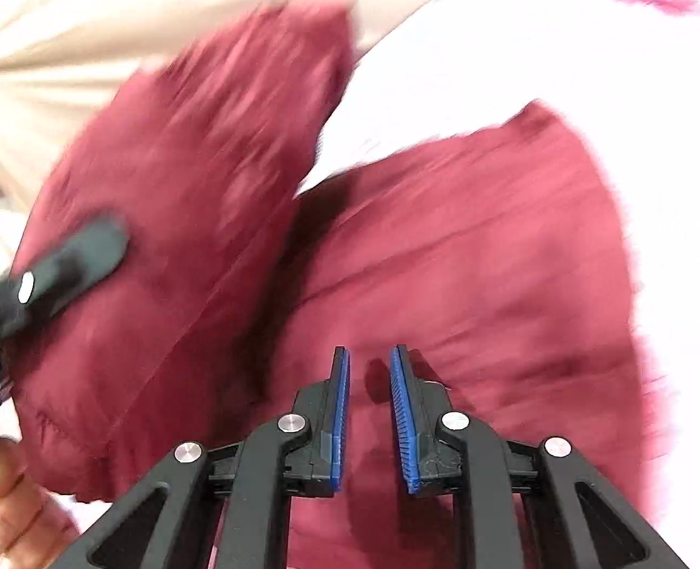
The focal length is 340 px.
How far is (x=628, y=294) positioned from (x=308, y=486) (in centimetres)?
12.2

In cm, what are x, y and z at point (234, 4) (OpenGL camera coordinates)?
(-19.0, 43.9, -36.6)

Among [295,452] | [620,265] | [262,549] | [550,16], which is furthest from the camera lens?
[550,16]

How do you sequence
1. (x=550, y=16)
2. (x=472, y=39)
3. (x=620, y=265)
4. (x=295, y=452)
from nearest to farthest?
(x=295, y=452)
(x=620, y=265)
(x=550, y=16)
(x=472, y=39)

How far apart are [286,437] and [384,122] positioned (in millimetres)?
400

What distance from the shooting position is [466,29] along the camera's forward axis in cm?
34.7

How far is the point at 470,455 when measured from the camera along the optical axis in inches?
2.45

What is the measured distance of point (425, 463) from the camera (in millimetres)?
66

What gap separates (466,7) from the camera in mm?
350

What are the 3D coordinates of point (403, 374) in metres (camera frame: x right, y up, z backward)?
(0.016, -0.027, -0.098)

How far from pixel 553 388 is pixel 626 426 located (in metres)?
0.031

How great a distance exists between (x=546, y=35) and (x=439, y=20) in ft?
0.662

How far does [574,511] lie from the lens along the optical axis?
42 mm

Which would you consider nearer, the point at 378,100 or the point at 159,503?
the point at 159,503

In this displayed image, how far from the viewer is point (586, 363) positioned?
0.091 metres

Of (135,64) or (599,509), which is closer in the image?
(599,509)

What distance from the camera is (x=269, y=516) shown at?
50mm

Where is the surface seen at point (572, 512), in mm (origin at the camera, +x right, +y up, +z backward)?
(42, -45, -42)

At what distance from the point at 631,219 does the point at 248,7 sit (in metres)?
0.567

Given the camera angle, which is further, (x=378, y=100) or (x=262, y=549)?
(x=378, y=100)

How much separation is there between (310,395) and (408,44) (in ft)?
1.772

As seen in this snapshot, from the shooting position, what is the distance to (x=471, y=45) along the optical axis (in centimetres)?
33.6

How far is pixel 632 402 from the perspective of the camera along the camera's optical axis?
0.075 meters
